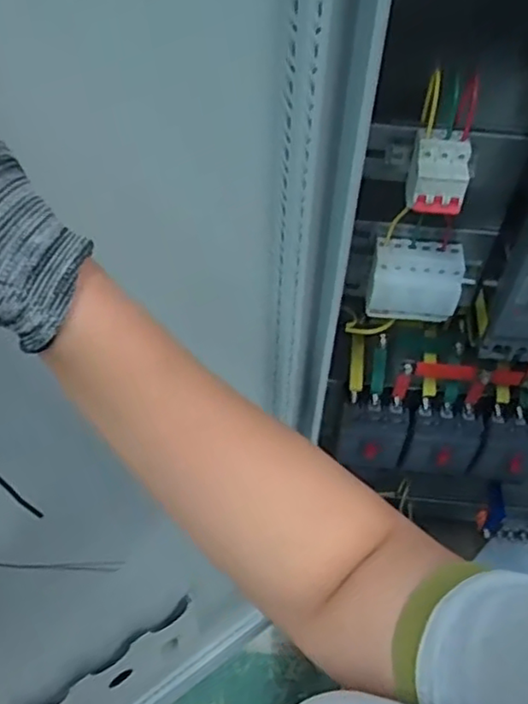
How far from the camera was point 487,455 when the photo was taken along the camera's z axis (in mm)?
1035

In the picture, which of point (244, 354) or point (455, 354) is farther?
point (455, 354)

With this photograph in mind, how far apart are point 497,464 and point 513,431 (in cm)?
6.1

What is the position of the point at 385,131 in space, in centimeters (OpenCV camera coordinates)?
(14.0, -25.2, 76.7)

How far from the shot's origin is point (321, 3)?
40.6 cm

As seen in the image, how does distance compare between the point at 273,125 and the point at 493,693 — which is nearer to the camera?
the point at 493,693

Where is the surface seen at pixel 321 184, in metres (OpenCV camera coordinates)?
(0.046, -0.132, 0.527)

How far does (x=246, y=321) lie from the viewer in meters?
0.615

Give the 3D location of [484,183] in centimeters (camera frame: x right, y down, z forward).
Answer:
(27.6, -21.0, 83.4)

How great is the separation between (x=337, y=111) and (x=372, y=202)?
337 millimetres

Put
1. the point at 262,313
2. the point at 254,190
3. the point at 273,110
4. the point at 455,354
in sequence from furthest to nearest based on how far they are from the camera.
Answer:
the point at 455,354 > the point at 262,313 > the point at 254,190 > the point at 273,110

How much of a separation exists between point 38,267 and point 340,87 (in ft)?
1.025

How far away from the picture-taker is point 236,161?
0.502 m

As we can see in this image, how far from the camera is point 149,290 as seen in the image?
59.9cm

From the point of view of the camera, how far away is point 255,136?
0.482m

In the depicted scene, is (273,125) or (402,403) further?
(402,403)

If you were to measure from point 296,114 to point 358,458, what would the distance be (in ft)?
2.295

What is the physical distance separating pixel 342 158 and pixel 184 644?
2.483 feet

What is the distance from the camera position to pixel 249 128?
0.480 metres

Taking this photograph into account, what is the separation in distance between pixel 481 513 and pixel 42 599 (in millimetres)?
834

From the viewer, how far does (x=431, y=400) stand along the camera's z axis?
1.027 m

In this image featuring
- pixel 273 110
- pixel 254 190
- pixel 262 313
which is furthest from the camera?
pixel 262 313

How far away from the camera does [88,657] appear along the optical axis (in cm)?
84.8
